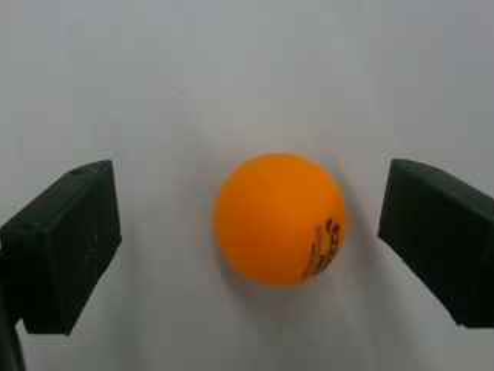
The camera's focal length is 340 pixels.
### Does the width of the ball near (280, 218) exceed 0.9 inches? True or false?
True.

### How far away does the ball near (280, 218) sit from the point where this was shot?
3.4 inches.

